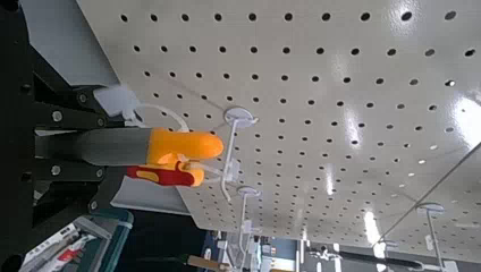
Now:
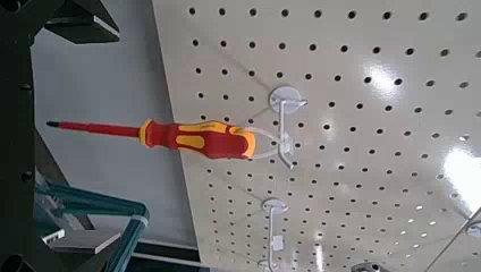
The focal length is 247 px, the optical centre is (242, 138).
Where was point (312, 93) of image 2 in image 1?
[262, 112]
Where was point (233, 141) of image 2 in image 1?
[181, 176]
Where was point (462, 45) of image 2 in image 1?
[394, 76]
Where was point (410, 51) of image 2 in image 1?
[346, 80]
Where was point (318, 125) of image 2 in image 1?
[273, 135]
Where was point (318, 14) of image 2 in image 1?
[254, 50]
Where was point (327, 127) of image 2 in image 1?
[281, 137]
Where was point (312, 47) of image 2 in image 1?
[254, 76]
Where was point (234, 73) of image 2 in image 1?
[188, 97]
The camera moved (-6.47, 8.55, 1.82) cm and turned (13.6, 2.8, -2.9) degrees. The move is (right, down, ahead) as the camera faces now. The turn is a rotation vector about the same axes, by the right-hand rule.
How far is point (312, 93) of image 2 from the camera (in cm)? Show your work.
Same point in image 1: (262, 112)
Lens distortion: small
Corrected for the turn = (262, 112) rotated by (-13.6, -2.8, 2.9) degrees = (250, 172)
Disparity in y = 172 - 93 = 79 px
Pixels from centre = 172 - 138 = 34 px
Depth = (focal length × move down - pixels from centre × move ahead) / disparity = (247 × 8.55 - 34 × 1.82) / 79 = (2111.85 - 61.88) / 79 = 2049.97 / 79 = 25.9 cm
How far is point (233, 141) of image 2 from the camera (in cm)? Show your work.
Same point in image 1: (181, 176)
Lens distortion: small
Corrected for the turn = (181, 176) rotated by (-13.6, -2.8, 2.9) degrees = (160, 237)
Disparity in y = 237 - 141 = 96 px
Pixels from centre = 237 - 138 = 99 px
Depth = (focal length × move down - pixels from centre × move ahead) / disparity = (247 × 8.55 - 99 × 1.82) / 96 = (2111.85 - 180.18) / 96 = 1931.67 / 96 = 20.1 cm
